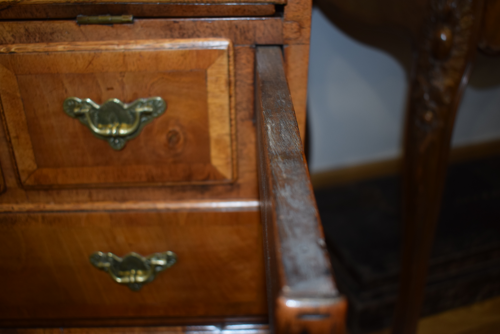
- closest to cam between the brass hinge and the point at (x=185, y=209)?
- the brass hinge
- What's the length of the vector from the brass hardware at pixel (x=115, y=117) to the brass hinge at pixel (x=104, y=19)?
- approximately 93 mm
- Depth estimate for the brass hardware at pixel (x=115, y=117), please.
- approximately 550 mm
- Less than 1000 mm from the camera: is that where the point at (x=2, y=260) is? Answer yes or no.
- yes
